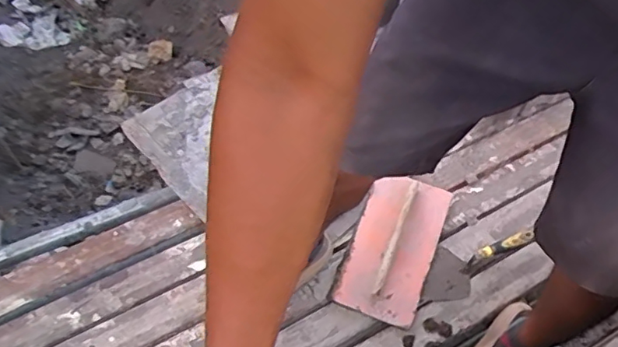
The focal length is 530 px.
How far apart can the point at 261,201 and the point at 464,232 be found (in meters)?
0.889

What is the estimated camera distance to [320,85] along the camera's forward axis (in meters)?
0.299

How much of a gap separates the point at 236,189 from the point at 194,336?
723mm

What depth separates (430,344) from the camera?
3.286 feet

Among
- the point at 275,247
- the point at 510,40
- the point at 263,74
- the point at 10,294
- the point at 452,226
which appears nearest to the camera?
the point at 263,74

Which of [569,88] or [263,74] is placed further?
[569,88]

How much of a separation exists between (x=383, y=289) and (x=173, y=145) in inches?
21.77

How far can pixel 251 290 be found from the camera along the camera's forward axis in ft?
1.102

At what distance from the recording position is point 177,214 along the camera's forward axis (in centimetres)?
110.6

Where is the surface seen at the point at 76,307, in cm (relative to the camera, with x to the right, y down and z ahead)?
(-42.7, 24.7, 97.8)

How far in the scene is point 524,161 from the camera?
124.6 centimetres

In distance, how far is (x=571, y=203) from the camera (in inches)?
24.50

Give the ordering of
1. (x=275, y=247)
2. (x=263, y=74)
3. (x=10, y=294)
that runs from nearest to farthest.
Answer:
(x=263, y=74)
(x=275, y=247)
(x=10, y=294)

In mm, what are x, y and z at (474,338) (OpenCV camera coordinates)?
(322, 321, 1037)

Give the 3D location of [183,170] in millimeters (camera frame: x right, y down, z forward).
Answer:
(-272, -6, 1150)

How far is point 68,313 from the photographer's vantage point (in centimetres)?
97.2

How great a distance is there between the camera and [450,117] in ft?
1.919

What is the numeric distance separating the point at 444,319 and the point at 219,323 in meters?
0.759

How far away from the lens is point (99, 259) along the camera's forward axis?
1.040m

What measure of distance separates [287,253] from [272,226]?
1.01 inches

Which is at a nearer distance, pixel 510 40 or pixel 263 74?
pixel 263 74

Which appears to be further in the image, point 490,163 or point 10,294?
point 490,163

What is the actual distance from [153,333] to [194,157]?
385 mm
